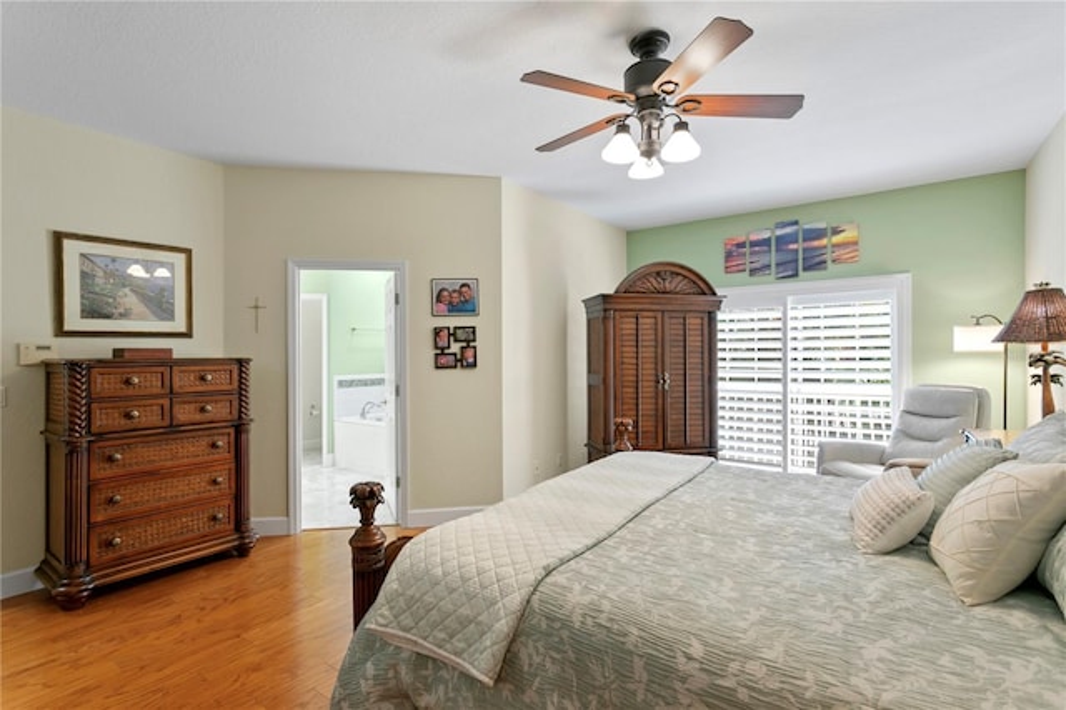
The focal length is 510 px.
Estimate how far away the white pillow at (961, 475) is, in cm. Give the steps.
Edge pixels: (918, 536), (1011, 450)
True size ≈ 38.1 cm
Size in pixels = √((1011 - 918)² + (536 - 450)²) = 127 px
Distance = focal length × true size / size in pixels = 510 × 38.1 / 127 = 153.0 cm
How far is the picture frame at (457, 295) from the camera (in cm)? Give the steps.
Edge pixels: (430, 297), (479, 297)
True size ≈ 36.5 cm
Size in pixels = 479 - 430 = 49 px
Distance = focal length × true size / size in pixels = 510 × 36.5 / 49 = 379.9 cm
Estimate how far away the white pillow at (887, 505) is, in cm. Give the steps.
Edge pixels: (892, 468), (892, 552)
True size ≈ 23.8 cm
Size in pixels = 552 - 468 = 84 px
Distance = focal length × true size / size in pixels = 510 × 23.8 / 84 = 144.5 cm
